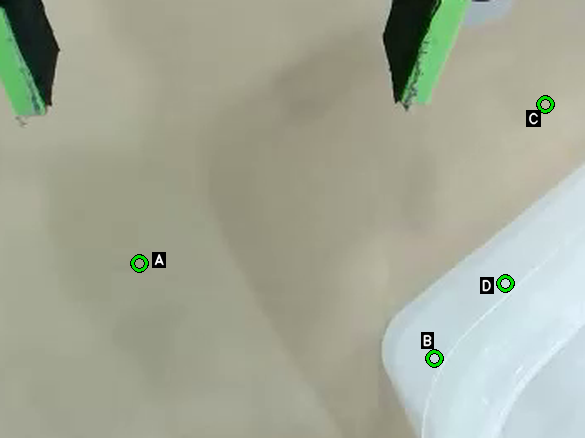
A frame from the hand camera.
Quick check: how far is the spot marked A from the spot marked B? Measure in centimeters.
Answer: Between the spot marked A and the spot marked B, the distance is 11.7 centimeters.
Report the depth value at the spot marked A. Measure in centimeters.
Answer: The spot marked A appears at a camera distance of 23.0 centimeters.
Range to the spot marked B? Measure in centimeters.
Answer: The spot marked B has a depth from the camera of 18.9 centimeters.
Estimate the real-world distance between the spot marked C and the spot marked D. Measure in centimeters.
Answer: Measured in 3D, the distance from the spot marked C to the spot marked D is 11.0 centimeters.
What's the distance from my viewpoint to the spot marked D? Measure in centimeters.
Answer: The photo places the spot marked D at a depth of 20.1 centimeters.
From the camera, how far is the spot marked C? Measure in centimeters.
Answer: The estimated depth of the spot marked C from the camera is 26.6 centimeters.
